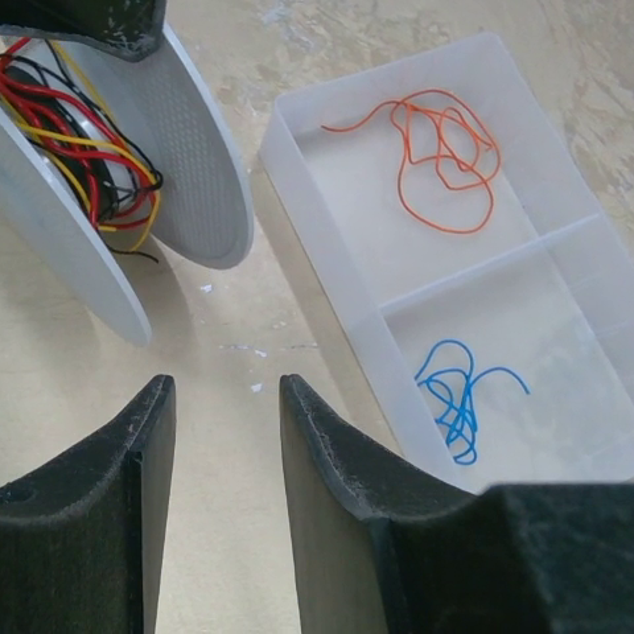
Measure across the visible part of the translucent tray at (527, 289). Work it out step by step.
True size ≈ 18.1 cm
Opposite edges: (351, 342), (600, 208)
Size in pixels = √((600 - 351)² + (342 - 208)²) = 283 px
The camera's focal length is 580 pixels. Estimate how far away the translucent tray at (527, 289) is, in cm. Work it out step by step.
Depth = focal length · true size / size in pixels = 580 · 18.1 / 283 = 37.1 cm
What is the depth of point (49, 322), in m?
0.354
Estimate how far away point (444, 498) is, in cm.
7.3
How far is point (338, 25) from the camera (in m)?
0.439
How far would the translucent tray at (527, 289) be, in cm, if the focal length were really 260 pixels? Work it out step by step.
Depth = focal length · true size / size in pixels = 260 · 18.1 / 283 = 16.6 cm
